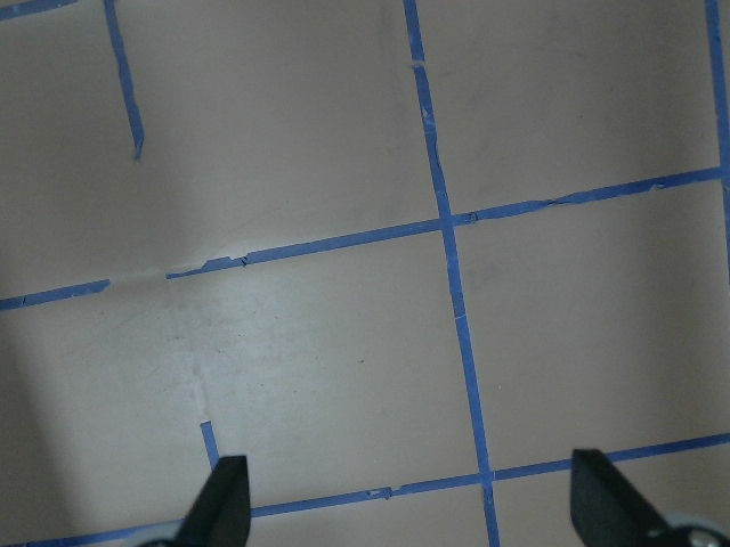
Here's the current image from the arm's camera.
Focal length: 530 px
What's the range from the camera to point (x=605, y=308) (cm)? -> Its depth is about 46.4 centimetres.
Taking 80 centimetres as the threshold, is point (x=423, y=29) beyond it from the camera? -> No
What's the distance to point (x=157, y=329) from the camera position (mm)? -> Roughly 478 millimetres from the viewpoint.
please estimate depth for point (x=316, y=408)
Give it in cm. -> Roughly 48.7 centimetres.
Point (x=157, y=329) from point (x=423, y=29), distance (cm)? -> Just about 34.5 centimetres.
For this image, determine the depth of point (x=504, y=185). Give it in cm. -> Its depth is about 44.9 centimetres.
